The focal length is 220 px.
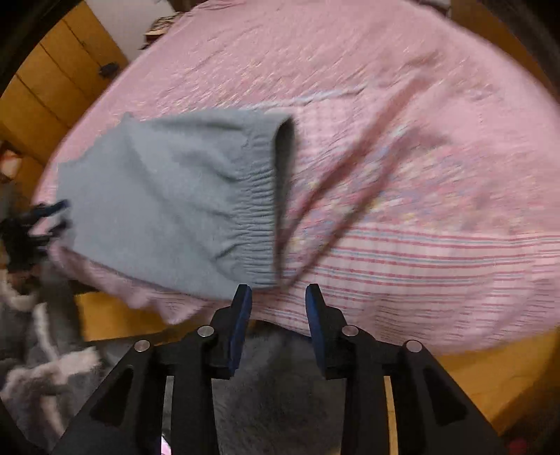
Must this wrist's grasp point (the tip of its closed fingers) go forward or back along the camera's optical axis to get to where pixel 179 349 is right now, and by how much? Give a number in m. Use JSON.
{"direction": "back", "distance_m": 0.066}

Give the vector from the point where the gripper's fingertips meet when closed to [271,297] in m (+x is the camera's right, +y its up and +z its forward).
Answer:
(-0.006, -0.005, 0.013)

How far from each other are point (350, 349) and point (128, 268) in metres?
0.189

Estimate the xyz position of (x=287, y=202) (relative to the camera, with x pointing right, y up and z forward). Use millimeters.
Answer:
(5, 22, 143)

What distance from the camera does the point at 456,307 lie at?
0.101m

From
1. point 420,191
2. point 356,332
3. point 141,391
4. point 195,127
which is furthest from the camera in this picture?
point 195,127

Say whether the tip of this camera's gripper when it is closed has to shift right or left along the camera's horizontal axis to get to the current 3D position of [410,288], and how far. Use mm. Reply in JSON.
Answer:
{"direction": "right", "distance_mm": 80}

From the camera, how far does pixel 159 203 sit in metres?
0.163

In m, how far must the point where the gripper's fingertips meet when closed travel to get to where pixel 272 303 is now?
0.016

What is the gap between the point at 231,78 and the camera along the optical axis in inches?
7.76

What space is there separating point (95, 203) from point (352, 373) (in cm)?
29.2

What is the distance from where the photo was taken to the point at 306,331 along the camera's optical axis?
13.1 centimetres

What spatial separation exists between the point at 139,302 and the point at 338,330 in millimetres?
175

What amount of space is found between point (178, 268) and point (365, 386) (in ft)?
0.476

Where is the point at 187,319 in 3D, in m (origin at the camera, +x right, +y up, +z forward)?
(-0.071, -0.064, 0.148)

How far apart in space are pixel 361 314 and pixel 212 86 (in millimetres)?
268

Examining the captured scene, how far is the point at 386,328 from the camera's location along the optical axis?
11.9cm

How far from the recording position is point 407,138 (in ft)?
0.402

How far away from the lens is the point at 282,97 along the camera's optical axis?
0.543 feet

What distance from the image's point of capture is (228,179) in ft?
0.499

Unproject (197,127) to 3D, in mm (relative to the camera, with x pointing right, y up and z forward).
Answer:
(-72, 95, 166)

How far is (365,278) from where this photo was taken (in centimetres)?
12.6

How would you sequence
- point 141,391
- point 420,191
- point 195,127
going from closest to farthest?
point 141,391, point 420,191, point 195,127

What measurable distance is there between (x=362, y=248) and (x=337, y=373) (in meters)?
0.085

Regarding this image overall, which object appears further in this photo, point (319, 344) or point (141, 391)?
point (319, 344)

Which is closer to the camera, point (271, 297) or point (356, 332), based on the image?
point (356, 332)

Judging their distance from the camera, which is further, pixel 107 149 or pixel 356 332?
pixel 107 149
